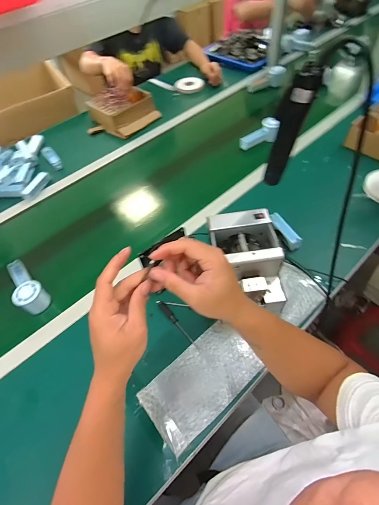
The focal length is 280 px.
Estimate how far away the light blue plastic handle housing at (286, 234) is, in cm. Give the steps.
Endpoints: (272, 213), (298, 248)
Actual size ≈ 10.8 cm
Size in the image = √((298 - 272)² + (248 - 213)²) = 44 px
Distance from the camera = focal length · actual size / size in the image = 280 · 10.8 / 44 = 68.7 cm
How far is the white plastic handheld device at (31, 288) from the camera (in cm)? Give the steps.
Endpoints: (7, 264), (47, 309)
Actual size ≈ 14.2 cm
Size in the image = √((47 - 7)² + (309 - 264)²) = 60 px
Distance from the camera = focal length · actual size / size in the image = 280 · 14.2 / 60 = 66.3 cm
